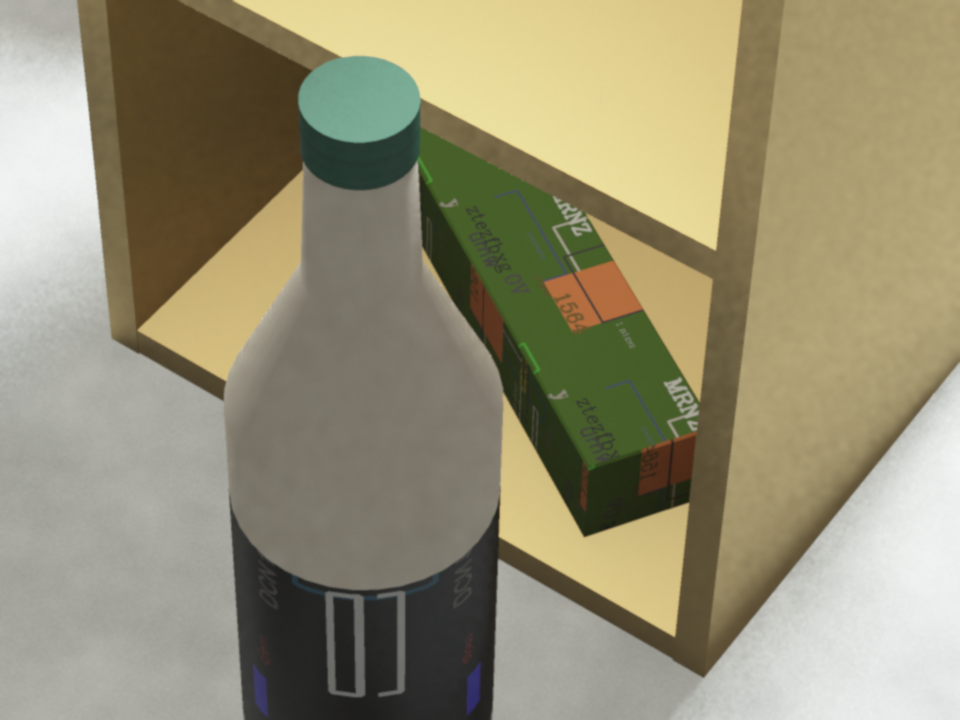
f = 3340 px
- 3D dist the bottle at (x=364, y=442) to the point at (x=732, y=517): 0.183 m
- the point at (x=872, y=593) ↔ the box at (x=561, y=338) distance: 0.132 m
- est. distance the point at (x=842, y=598) to the point at (x=158, y=274): 0.258 m
- the box at (x=561, y=338) camera depth: 1.102 m
- measured depth of the bottle at (x=364, y=442): 0.873 m
